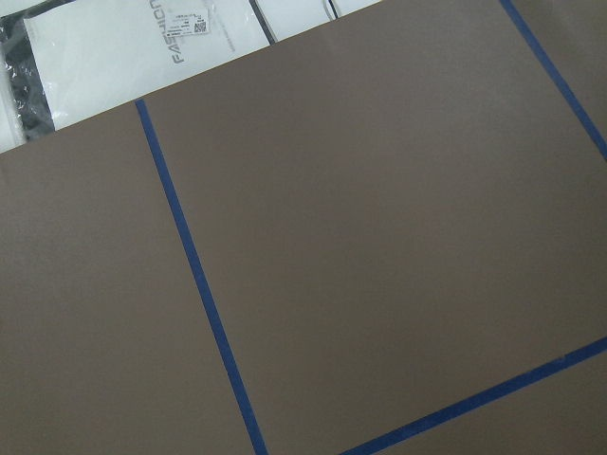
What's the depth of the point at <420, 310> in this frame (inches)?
15.4
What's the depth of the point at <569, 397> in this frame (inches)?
14.4
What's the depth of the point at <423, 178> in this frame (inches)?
16.6
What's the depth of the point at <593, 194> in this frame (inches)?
16.0
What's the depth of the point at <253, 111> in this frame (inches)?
17.8
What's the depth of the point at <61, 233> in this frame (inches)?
17.1
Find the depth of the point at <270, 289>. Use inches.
16.0
